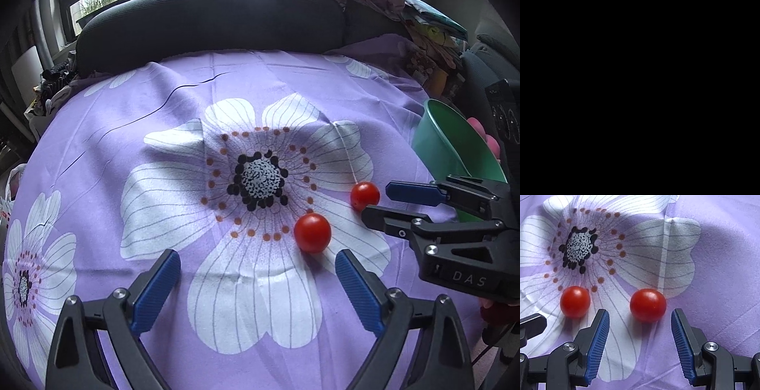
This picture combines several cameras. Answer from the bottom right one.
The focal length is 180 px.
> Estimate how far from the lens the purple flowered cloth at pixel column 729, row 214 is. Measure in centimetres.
15.7 cm, roughly.
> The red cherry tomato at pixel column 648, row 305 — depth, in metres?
Looks like 0.133 m.
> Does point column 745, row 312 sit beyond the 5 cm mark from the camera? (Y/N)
Y
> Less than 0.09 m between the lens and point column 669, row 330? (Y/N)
N
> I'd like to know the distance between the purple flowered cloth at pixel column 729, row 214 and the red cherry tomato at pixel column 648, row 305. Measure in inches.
5.0 in or so.
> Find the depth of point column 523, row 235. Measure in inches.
7.2 in.
